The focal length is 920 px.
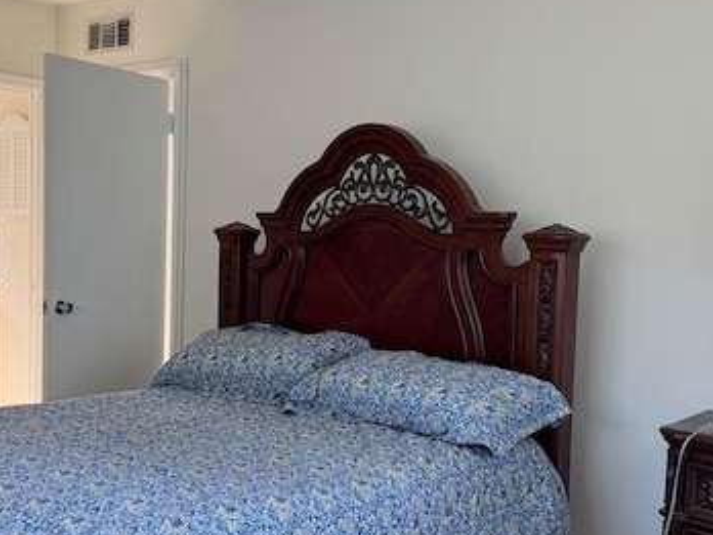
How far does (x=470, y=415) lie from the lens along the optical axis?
276 centimetres

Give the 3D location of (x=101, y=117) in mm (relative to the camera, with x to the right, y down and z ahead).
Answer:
(-1185, -696, 4199)

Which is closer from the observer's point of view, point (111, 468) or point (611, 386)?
point (111, 468)

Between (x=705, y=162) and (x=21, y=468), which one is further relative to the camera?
(x=705, y=162)

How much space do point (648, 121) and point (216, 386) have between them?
177 centimetres

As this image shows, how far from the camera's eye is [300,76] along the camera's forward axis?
4.12 meters

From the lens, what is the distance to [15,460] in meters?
2.29

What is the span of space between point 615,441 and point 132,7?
3211 mm

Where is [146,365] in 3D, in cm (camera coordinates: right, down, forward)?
(-105, 49, 451)

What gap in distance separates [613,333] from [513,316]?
1.17 ft

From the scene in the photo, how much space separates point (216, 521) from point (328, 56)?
255 centimetres

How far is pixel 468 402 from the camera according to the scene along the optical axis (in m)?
2.79

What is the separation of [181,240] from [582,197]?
202 centimetres

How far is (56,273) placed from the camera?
4021 millimetres

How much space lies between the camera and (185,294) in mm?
4507

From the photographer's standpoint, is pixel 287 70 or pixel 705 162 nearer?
pixel 705 162

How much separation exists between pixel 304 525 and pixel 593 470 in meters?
1.60

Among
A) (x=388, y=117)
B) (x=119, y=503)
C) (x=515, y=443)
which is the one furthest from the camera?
(x=388, y=117)

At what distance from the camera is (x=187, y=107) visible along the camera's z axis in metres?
4.52

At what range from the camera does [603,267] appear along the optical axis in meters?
3.35

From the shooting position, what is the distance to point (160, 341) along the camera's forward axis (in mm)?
4585

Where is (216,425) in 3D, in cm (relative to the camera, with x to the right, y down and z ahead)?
(-44, 50, 285)

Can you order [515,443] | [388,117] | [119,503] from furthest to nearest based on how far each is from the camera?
[388,117] > [515,443] > [119,503]
